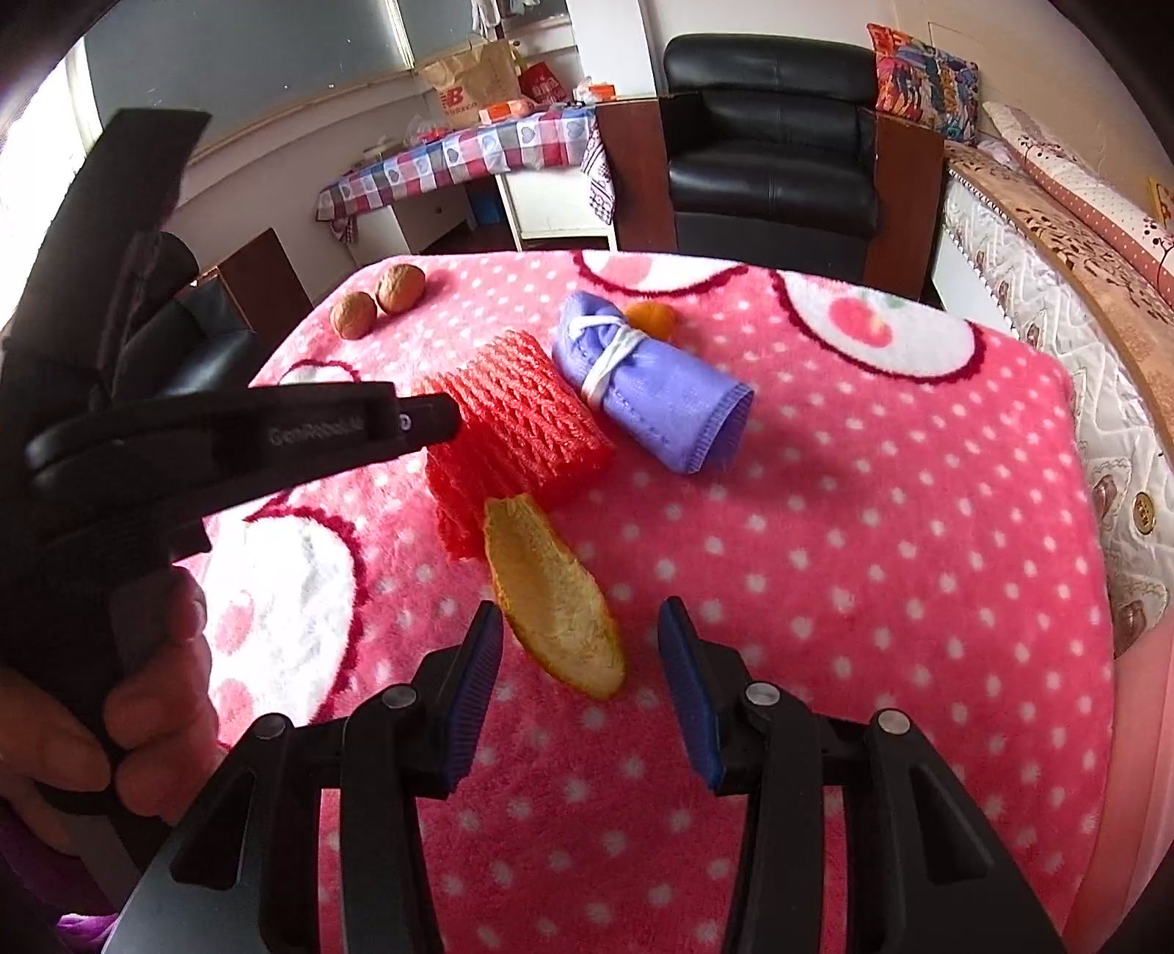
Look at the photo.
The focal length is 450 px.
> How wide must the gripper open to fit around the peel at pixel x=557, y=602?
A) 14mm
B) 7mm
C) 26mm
C)
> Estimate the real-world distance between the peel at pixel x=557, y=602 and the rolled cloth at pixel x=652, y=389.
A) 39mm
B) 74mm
B)
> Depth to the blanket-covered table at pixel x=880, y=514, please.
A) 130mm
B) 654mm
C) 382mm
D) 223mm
A)
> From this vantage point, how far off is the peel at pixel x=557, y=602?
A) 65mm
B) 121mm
B)
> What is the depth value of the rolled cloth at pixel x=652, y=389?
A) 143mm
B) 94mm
A)
